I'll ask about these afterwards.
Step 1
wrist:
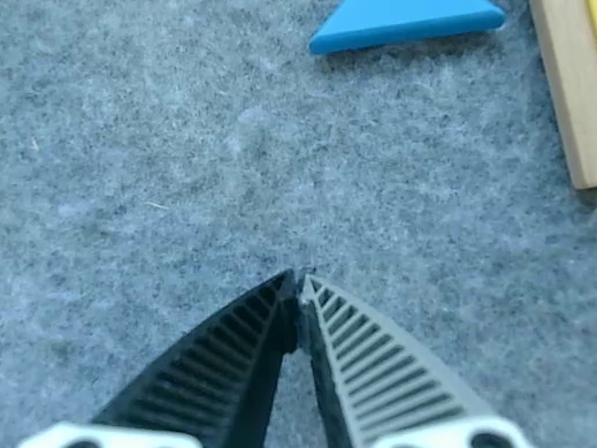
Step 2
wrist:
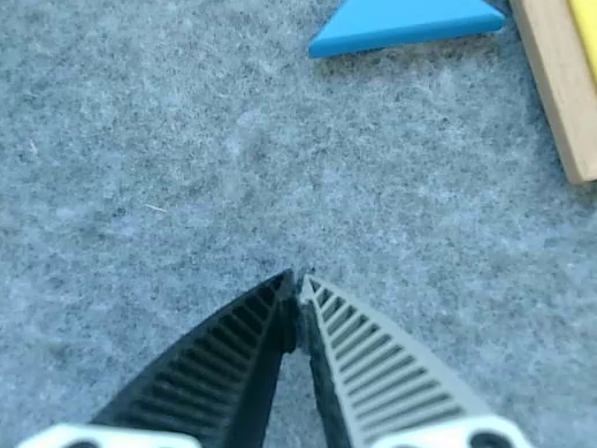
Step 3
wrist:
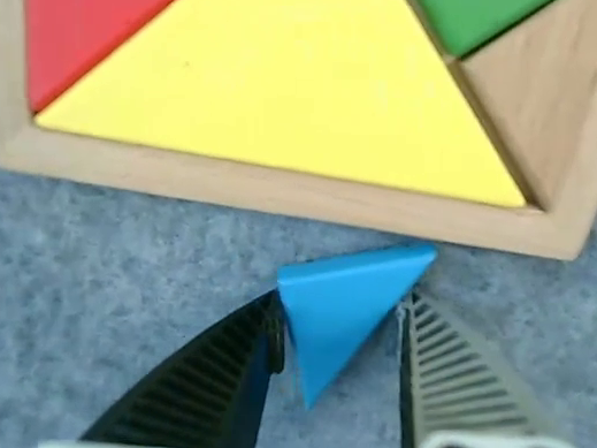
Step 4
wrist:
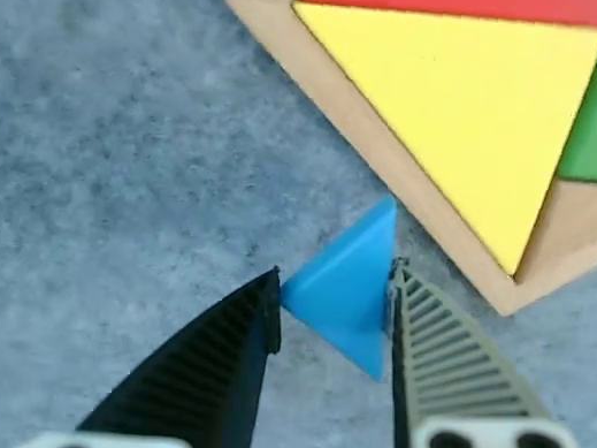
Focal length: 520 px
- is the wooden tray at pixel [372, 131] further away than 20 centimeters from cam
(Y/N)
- N
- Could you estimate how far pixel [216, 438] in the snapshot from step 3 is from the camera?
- Pixel [216, 438] in the snapshot from step 3 lies at roughly 8.2 centimeters from the camera.
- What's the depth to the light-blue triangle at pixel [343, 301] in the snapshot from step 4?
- From the lens, the light-blue triangle at pixel [343, 301] in the snapshot from step 4 is about 12.7 centimeters away.
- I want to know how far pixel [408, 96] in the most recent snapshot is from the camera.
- Relative to the camera, pixel [408, 96] in the most recent snapshot sits at a depth of 11.8 centimeters.
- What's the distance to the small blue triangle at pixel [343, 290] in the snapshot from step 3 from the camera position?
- The camera is separated from the small blue triangle at pixel [343, 290] in the snapshot from step 3 by 10.7 centimeters.
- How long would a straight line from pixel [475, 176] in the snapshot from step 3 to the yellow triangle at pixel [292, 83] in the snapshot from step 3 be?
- The direct distance between pixel [475, 176] in the snapshot from step 3 and the yellow triangle at pixel [292, 83] in the snapshot from step 3 works out to 3.6 centimeters.
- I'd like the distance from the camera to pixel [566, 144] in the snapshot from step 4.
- In camera coordinates, pixel [566, 144] in the snapshot from step 4 has a depth of 12.5 centimeters.
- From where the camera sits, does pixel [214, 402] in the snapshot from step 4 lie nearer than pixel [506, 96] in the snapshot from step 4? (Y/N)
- Y
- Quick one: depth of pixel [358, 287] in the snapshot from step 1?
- Seen from the camera, pixel [358, 287] in the snapshot from step 1 lies at a depth of 13.1 centimeters.
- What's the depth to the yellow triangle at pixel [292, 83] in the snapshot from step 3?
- The camera depth at the yellow triangle at pixel [292, 83] in the snapshot from step 3 is 8.6 centimeters.
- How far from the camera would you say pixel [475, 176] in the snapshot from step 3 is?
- Measured from the camera, pixel [475, 176] in the snapshot from step 3 is 9.1 centimeters away.
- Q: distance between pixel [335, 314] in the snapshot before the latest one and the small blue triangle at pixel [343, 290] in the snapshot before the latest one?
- Between pixel [335, 314] in the snapshot before the latest one and the small blue triangle at pixel [343, 290] in the snapshot before the latest one, the distance is 0.6 centimeters.
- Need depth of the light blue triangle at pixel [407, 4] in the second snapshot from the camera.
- The distance between the lens and the light blue triangle at pixel [407, 4] in the second snapshot is 12.4 centimeters.
